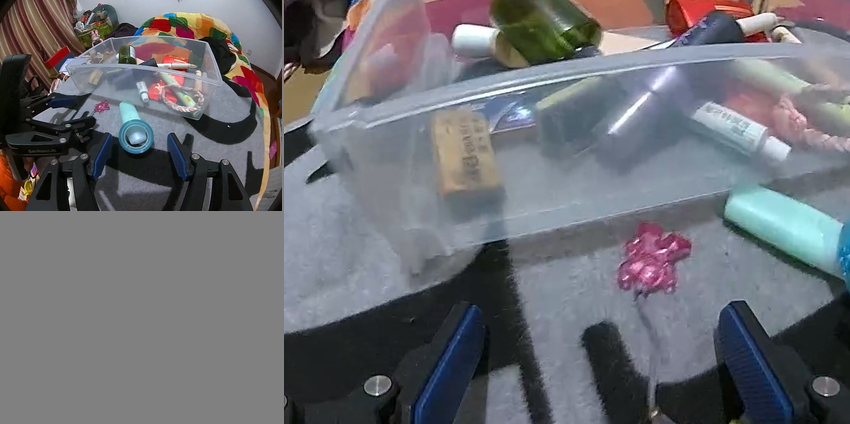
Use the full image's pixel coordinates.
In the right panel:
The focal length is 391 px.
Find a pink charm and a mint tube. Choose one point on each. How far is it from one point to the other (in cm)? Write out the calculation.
Pink charm: at (653, 261), depth ≈ 14.1 cm
Mint tube: at (780, 226), depth ≈ 13.8 cm
Difference across the image ≈ 5.1 cm
Depth difference = 14.1 − 13.8 = 0.3 cm
Straight-line distance = √(difference across the image² + depth difference²) = √(5.1² + 0.3²) = 5.1 cm
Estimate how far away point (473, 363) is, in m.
0.102
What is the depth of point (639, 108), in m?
0.108
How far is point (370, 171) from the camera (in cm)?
9.4
